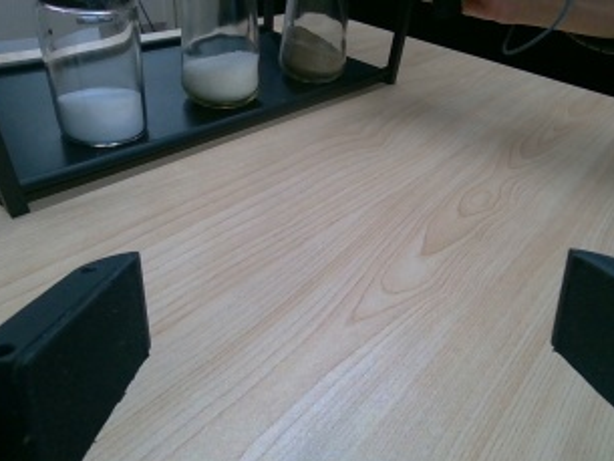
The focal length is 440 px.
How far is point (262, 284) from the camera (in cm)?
23.7
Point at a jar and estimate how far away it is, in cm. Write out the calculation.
Pixel: (93, 77)
Edges: (49, 76), (141, 70)
Apparent size = sqrt((141 - 49)^2 + (76 - 70)^2) = 92 px
Real size ≈ 6.0 cm
Depth = focal length * real size / apparent size = 440 * 6.0 / 92 = 28.7 cm
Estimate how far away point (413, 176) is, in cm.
36.3
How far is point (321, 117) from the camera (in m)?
0.441
